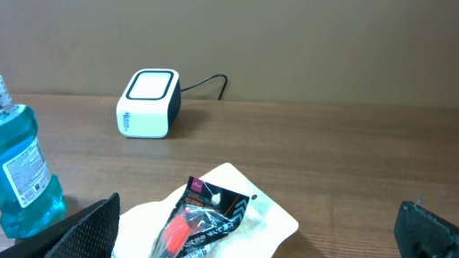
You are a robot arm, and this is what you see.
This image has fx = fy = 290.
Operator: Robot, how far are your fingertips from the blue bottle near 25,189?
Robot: About 31.4 centimetres.
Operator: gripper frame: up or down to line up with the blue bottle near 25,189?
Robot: Down.
